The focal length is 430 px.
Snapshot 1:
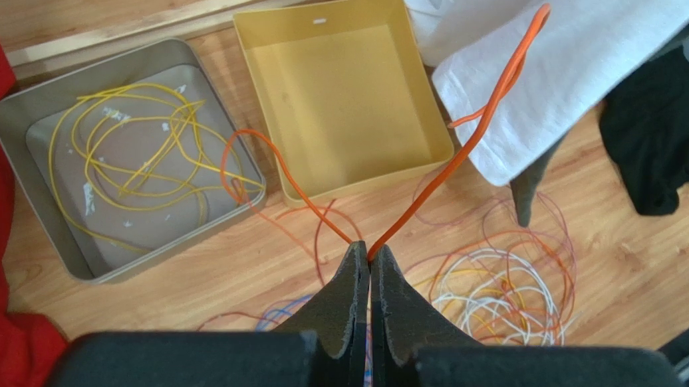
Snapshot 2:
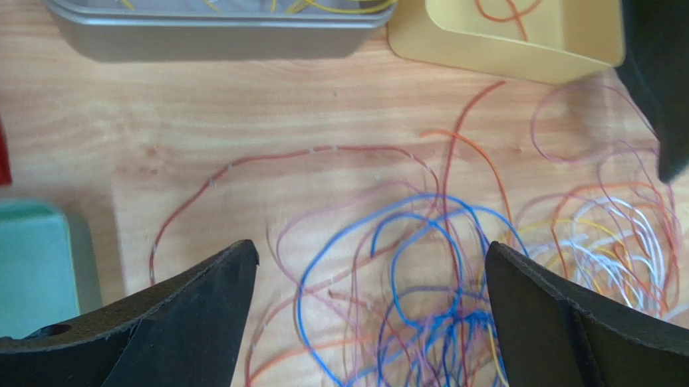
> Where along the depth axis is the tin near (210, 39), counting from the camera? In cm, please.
approximately 25 centimetres
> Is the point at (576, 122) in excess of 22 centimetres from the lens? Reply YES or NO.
YES
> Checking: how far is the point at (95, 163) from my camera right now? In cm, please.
approximately 25 centimetres
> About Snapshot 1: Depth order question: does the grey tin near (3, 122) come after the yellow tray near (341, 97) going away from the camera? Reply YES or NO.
NO
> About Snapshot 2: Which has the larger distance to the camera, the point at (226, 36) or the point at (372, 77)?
the point at (372, 77)
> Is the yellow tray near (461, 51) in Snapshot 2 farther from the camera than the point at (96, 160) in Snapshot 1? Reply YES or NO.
NO
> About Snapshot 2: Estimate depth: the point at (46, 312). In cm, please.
approximately 24 centimetres
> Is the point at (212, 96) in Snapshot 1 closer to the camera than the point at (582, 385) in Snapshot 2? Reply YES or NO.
NO
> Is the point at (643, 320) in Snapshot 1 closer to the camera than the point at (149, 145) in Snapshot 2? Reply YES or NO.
NO
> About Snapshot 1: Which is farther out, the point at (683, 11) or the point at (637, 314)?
the point at (637, 314)
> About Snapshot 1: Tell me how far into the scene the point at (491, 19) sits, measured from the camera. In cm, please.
approximately 30 centimetres
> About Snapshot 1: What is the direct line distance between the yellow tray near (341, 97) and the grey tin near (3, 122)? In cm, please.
approximately 32 centimetres
